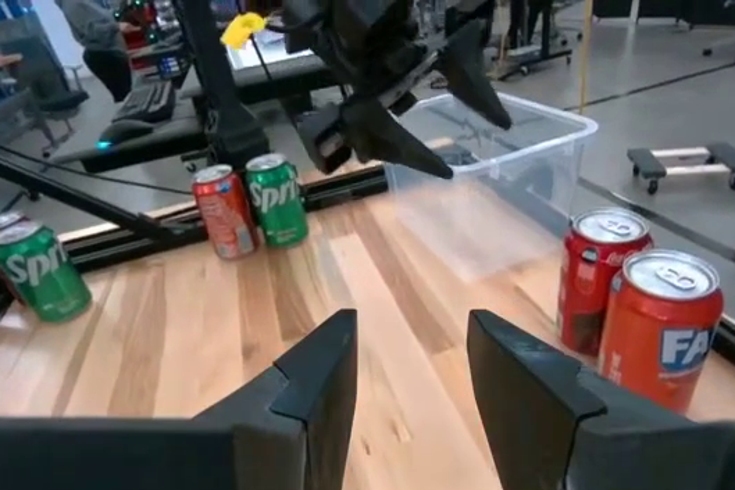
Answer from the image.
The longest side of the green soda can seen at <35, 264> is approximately 133 millimeters.
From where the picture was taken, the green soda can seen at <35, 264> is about 534 millimeters away.
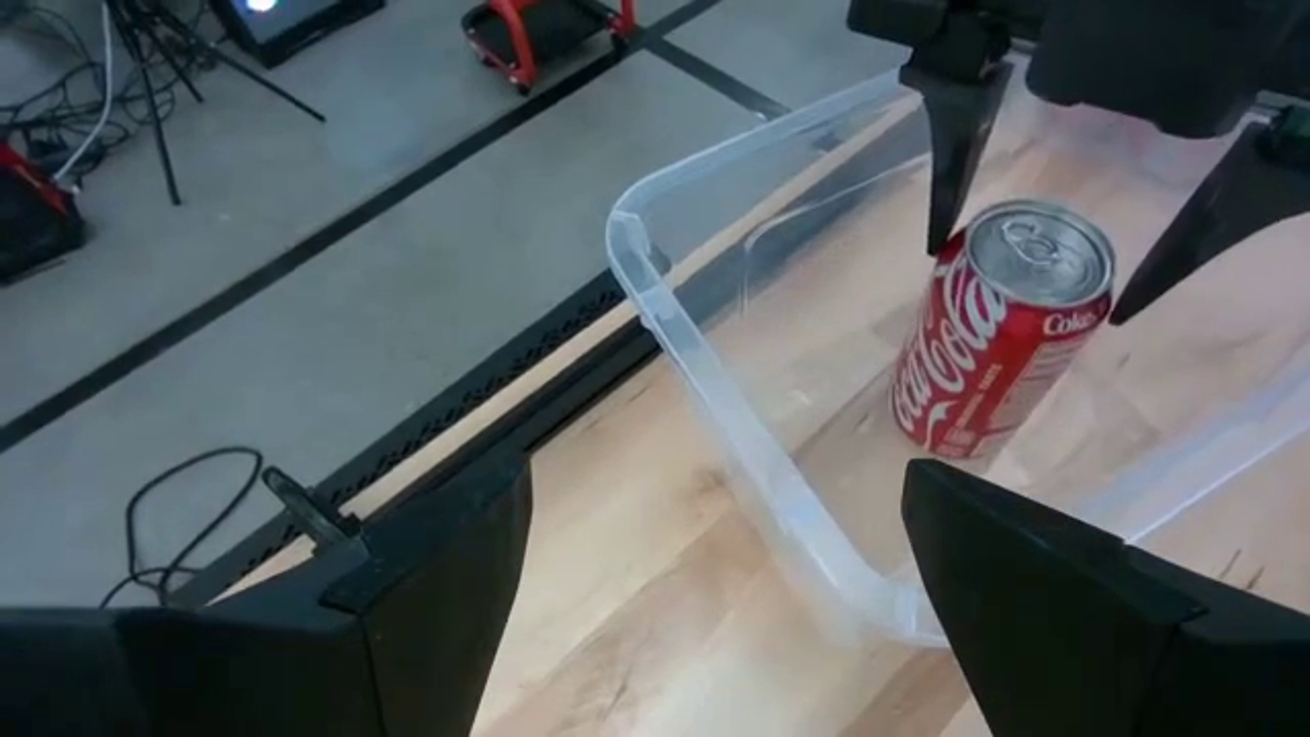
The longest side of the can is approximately 125 millimeters.
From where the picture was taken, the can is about 238 millimeters away.
